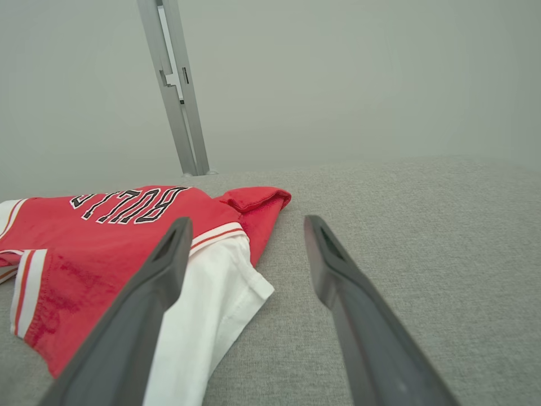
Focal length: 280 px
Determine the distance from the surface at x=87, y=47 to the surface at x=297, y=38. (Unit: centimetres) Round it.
46 centimetres.
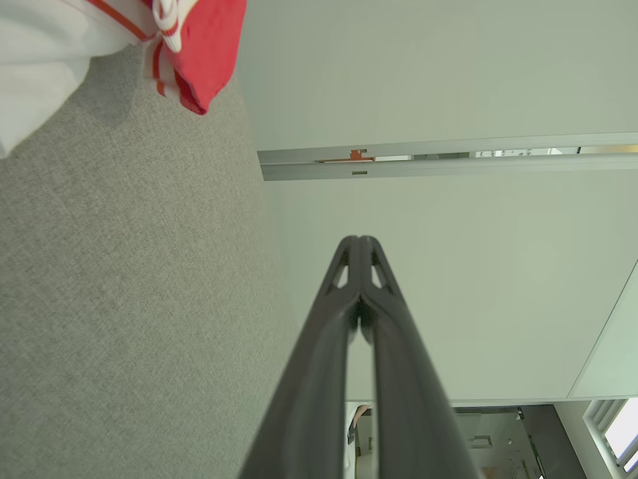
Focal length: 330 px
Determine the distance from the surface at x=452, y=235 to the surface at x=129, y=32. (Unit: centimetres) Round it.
77 centimetres.
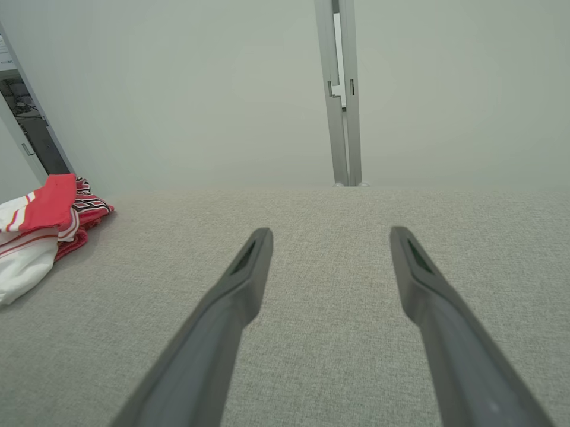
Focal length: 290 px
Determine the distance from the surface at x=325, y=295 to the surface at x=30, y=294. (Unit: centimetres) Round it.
35 centimetres.
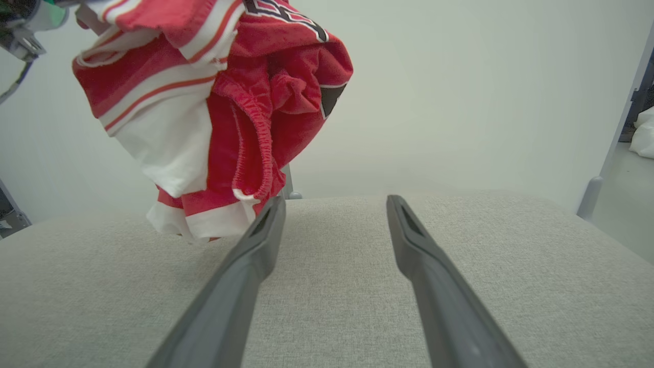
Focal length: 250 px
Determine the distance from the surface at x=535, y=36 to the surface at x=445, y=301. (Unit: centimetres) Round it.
79 centimetres.
